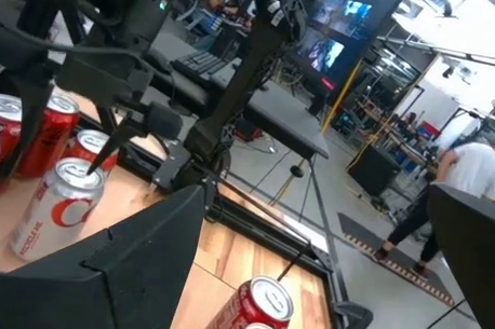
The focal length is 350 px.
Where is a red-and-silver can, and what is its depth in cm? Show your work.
Location: (69, 190)
Edges: (34, 197), (82, 226)
Apparent span = √((82 − 34)² + (226 − 197)²) = 56 px
Actual span ≈ 6.1 cm
Depth = focal length × actual span / apparent span = 350 × 6.1 / 56 = 38.1 cm
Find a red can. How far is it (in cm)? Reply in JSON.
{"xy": [43, 152], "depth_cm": 49.7}
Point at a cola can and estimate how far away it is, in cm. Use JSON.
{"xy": [84, 147], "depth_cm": 45.2}
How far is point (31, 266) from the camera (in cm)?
6.0
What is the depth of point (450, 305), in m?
3.330
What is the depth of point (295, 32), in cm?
56.4
